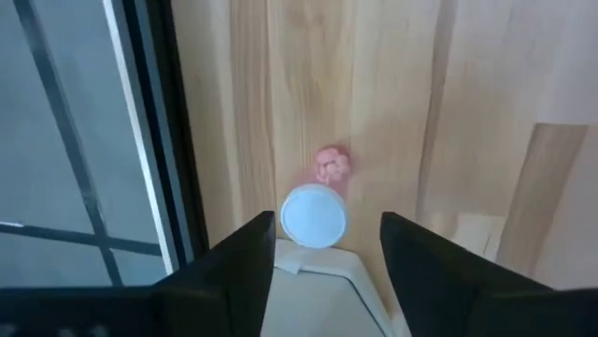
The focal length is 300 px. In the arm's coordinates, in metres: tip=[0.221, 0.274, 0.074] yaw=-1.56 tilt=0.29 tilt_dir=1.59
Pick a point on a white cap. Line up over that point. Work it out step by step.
White cap: at (314, 215)
Spot straight below the gripper: (329, 224)
Gap right in the picture ~ -0.005 m
Gap up in the picture ~ 0.003 m
Picture right, in the arm's axes = (cos(yaw), sin(yaw)) = (cos(-1.56), sin(-1.56)) = (0.011, -1.000)
Picture up, in the arm's axes = (-sin(yaw), cos(yaw)) = (1.000, 0.011)
Move = gap right * picture right + gap up * picture up = -0.005 * (0.011, -1.000) + 0.003 * (1.000, 0.011) = (0.003, 0.005) m
Goal = tip + move = (0.221, 0.274) + (0.003, 0.005) = (0.224, 0.279) m
Distance to move = sqrt(0.003**2 + 0.005**2) = 0.006 m
Lined up to begin with (within 0.02 m)? 0.006 < 0.02, so yes
